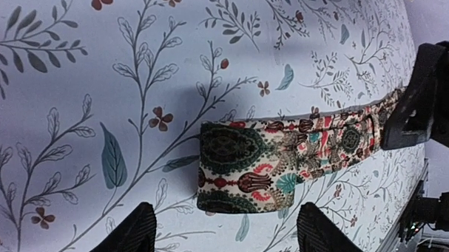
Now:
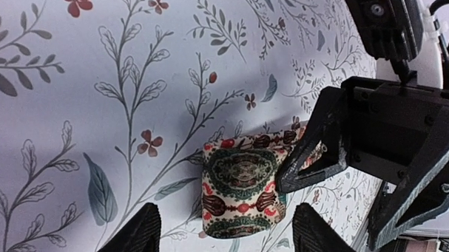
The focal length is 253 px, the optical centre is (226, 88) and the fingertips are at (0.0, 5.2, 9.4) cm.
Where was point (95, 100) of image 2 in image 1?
[112, 78]
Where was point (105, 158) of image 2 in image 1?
[119, 128]
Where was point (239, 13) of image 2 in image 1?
[252, 6]
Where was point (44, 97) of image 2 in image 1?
[69, 74]
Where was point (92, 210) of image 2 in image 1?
[104, 173]
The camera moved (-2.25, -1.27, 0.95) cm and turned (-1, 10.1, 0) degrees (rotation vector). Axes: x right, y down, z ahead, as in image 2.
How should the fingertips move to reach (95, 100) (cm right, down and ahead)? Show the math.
Match in image 1: (112, 78)
Lens distortion: large, but it has little effect on this depth
Corrected for the turn = (112, 78) rotated by (1, -10.1, 0) degrees = (53, 72)
Disparity in x = 53 - 95 = -42 px
Pixels from centre = 53 - 226 = -173 px
Depth = (focal length * move right - pixels from centre * move ahead) / disparity = (253 * (-2.25) - (-173) * 0.95) / (-42) = (-569.25 - (-164.35)) / (-42) = -404.9 / (-42) = 9.6 cm
Right of the camera ~ -5.5 cm
Down from the camera ~ 0.5 cm
Offset = (right, down, depth) - fingertips = (-5.5, 0.5, 9.6) - (0.0, 5.2, 9.4) = (-5.5, -4.7, 0.2) cm
Between the fingers? no
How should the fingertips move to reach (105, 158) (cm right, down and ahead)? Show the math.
Match in image 1: (119, 128)
Lens distortion: large, but it has little effect on this depth
Corrected for the turn = (119, 128) rotated by (1, -10.1, 0) degrees = (62, 127)
Disparity in x = 62 - 105 = -43 px
Pixels from centre = 62 - 226 = -164 px
Depth = (focal length * move right - pixels from centre * move ahead) / disparity = (253 * (-2.25) - (-164) * 0.95) / (-43) = (-569.25 - (-155.8)) / (-43) = -413.45 / (-43) = 9.6 cm
Right of the camera ~ -5.1 cm
Down from the camera ~ 3.0 cm
Offset = (right, down, depth) - fingertips = (-5.1, 3.0, 9.6) - (0.0, 5.2, 9.4) = (-5.1, -2.2, 0.2) cm
Between the fingers? no
